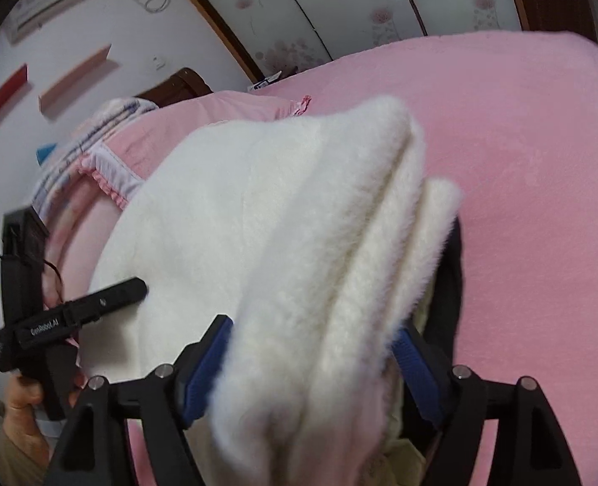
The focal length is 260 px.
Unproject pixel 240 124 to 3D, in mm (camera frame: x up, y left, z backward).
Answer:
(125, 63, -246)

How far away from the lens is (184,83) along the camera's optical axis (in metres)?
1.207

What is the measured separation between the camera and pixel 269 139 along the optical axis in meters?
0.192

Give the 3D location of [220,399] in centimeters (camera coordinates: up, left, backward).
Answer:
(-5.2, 2.7, -7.3)

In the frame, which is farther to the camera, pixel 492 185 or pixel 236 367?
pixel 492 185

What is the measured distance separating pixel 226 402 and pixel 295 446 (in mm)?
32

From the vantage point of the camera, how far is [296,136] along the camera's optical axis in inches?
6.89

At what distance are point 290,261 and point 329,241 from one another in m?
0.016

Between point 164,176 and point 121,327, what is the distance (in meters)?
0.147

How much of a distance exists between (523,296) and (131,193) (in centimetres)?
62.5

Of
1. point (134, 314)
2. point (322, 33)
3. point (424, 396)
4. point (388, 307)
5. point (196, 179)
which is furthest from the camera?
point (322, 33)

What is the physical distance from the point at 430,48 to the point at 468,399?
0.949 m

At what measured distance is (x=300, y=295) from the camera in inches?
3.48

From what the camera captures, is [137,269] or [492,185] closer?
[137,269]

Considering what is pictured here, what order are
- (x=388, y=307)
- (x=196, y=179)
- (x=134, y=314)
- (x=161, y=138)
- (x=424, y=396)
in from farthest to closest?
(x=161, y=138) → (x=196, y=179) → (x=134, y=314) → (x=388, y=307) → (x=424, y=396)

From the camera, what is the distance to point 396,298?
100 millimetres

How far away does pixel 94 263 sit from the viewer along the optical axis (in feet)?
1.521

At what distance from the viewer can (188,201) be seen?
18.8 cm

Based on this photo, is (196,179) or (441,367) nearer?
(441,367)

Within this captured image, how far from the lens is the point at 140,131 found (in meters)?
0.473

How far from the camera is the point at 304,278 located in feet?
0.297

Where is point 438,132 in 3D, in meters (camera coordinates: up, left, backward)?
(0.169, -0.207, -0.320)

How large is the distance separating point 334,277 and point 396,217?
3.8 centimetres
